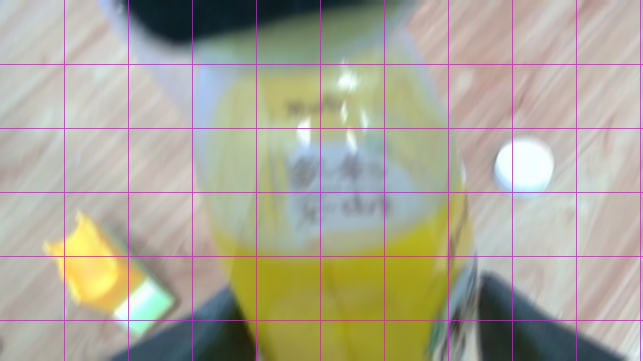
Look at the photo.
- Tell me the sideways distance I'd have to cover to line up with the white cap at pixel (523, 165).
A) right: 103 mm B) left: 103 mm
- A
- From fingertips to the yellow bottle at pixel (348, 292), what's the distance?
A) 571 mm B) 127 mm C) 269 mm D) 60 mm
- D
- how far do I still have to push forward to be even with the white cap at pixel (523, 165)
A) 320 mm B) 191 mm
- B
